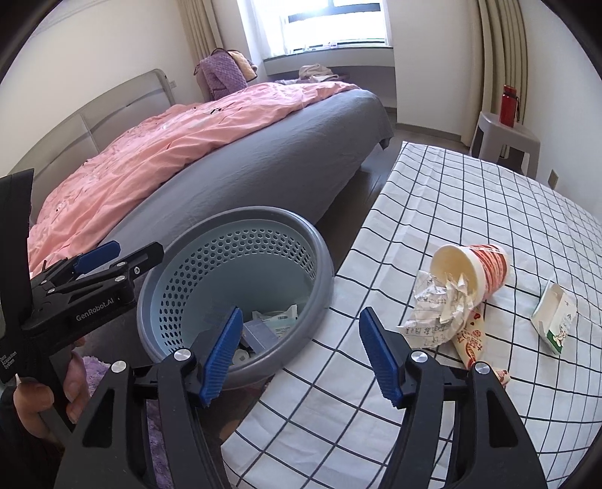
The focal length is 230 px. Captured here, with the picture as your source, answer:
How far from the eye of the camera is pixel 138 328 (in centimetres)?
22.6

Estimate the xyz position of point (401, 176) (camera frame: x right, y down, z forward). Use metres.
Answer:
(0.173, -0.131, 0.360)

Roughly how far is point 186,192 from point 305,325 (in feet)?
1.193

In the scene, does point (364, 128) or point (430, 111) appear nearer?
point (364, 128)

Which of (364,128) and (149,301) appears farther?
(364,128)

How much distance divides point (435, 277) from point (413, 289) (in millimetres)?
38

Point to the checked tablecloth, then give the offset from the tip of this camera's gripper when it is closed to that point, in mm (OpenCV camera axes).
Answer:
(470,188), offset (317, -156, 209)

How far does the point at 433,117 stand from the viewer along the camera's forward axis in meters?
1.433

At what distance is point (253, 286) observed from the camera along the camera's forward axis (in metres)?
0.451

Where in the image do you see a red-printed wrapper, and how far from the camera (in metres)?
(470, 340), 0.161 metres

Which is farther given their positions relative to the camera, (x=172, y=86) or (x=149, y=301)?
(x=172, y=86)

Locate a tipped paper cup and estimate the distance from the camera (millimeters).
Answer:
(472, 271), 159 millimeters

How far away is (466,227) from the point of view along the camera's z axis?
278mm

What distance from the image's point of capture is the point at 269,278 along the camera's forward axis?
436 mm

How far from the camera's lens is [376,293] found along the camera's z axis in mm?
234

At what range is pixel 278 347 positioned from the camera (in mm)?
191

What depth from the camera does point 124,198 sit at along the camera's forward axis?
397 mm

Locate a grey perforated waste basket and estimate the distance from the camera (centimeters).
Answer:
(320, 260), 25.1 centimeters

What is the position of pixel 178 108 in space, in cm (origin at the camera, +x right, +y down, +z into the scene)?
(-108.5, -126.3, 152.7)

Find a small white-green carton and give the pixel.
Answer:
[553, 318]

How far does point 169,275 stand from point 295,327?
0.240 metres

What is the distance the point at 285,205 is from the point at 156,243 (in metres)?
0.418
